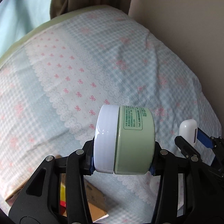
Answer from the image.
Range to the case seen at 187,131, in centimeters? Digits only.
14.0

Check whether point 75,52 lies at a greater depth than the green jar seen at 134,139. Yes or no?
yes

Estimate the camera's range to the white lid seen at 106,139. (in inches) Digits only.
2.7

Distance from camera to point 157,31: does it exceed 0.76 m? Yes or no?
no

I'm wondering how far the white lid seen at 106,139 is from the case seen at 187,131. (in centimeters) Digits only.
14.6

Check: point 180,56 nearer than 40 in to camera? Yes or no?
yes

